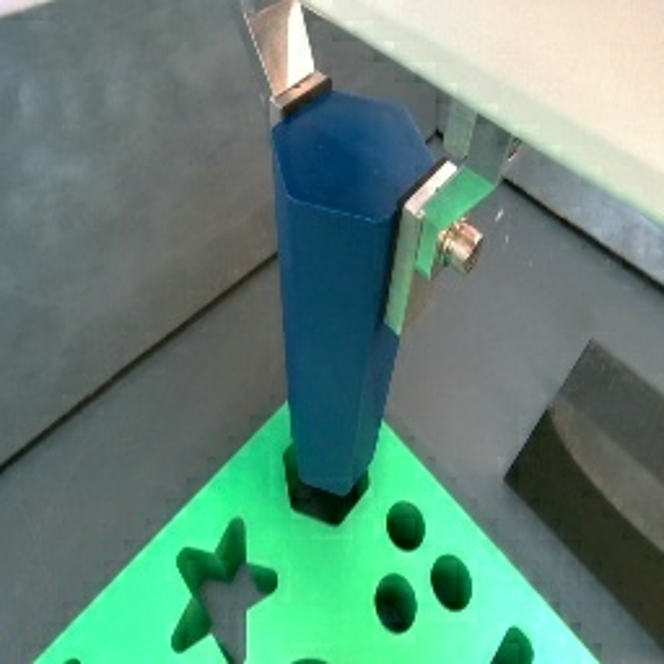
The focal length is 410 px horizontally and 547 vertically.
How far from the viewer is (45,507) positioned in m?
0.28

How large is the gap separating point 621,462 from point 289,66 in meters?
0.30

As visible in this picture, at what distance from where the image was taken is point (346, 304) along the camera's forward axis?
130mm

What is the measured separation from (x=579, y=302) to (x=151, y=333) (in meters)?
0.38

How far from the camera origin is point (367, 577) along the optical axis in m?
0.21

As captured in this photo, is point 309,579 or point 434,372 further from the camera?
point 434,372

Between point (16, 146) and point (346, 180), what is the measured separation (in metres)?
0.28

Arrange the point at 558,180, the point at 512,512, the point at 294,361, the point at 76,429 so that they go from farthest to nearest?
the point at 558,180
the point at 76,429
the point at 512,512
the point at 294,361

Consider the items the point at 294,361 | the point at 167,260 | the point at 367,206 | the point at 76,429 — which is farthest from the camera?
the point at 167,260

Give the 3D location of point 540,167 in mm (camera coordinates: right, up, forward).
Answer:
(250, 145, 465)

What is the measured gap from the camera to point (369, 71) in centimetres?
44.7

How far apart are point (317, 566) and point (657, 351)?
327 millimetres

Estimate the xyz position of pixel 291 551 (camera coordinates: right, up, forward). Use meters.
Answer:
(-0.018, -0.088, 0.220)

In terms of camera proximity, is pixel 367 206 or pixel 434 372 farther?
pixel 434 372

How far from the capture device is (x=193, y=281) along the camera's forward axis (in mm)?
357

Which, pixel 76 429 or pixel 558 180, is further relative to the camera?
pixel 558 180

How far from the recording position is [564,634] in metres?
0.20

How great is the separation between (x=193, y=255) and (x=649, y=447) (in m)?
0.37

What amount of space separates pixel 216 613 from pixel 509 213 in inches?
15.42

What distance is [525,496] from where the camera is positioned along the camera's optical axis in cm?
28.0

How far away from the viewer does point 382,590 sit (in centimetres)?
22.3

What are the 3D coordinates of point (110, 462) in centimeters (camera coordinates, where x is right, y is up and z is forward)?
(-15.7, -7.0, 29.6)

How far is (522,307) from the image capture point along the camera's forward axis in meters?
0.37
